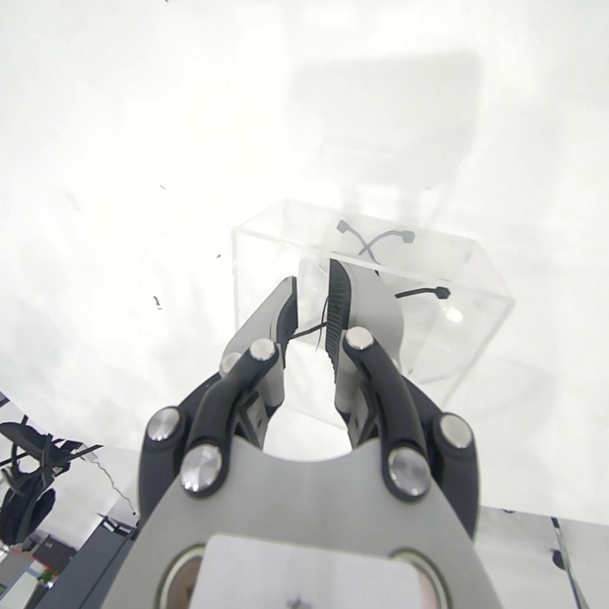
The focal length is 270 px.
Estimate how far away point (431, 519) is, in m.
0.05
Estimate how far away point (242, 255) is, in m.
0.15
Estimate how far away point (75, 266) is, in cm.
21.0
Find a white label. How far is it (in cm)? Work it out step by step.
Pixel: (247, 577)
Endpoints: (198, 576), (417, 576)
Size in the image = 417 − 198 = 219 px
True size ≈ 3.5 cm
Distance from the camera = focal length × true size / size in the image = 270 × 3.5 / 219 = 4.3 cm
